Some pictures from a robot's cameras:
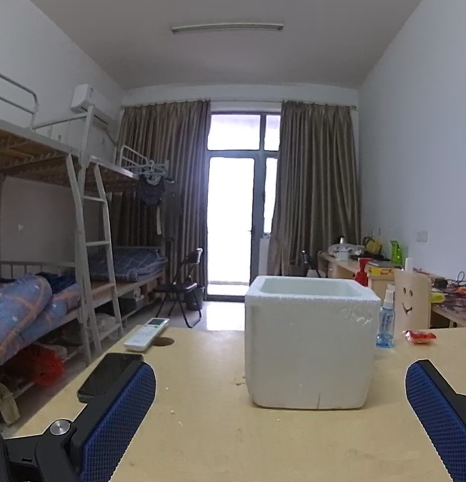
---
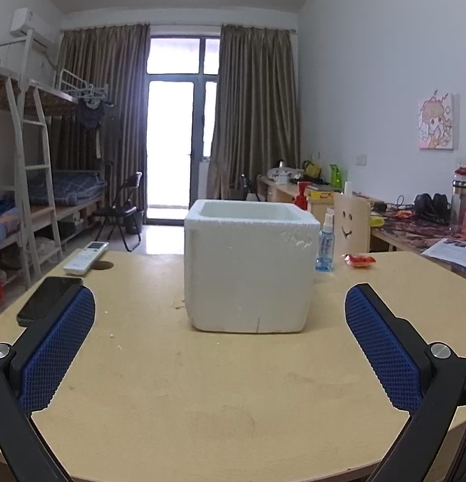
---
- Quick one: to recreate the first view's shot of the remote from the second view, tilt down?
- no
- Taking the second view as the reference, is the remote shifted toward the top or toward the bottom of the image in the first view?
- toward the bottom
